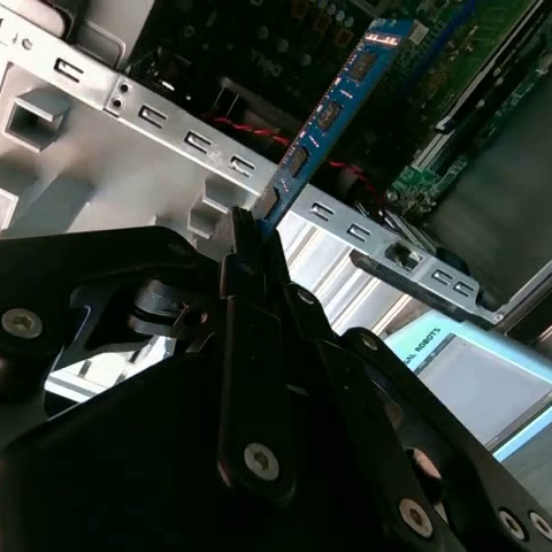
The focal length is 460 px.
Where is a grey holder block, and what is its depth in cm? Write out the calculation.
Location: (35, 121)
Endpoints: (11, 108), (61, 126)
Apparent size = sqrt((61 - 11)**2 + (126 - 108)**2) = 53 px
Real size ~ 3.8 cm
Distance from the camera = focal length * real size / apparent size = 460 * 3.8 / 53 = 33.0 cm
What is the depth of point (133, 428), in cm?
7.0
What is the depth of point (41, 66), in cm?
18.4
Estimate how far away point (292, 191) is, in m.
0.156
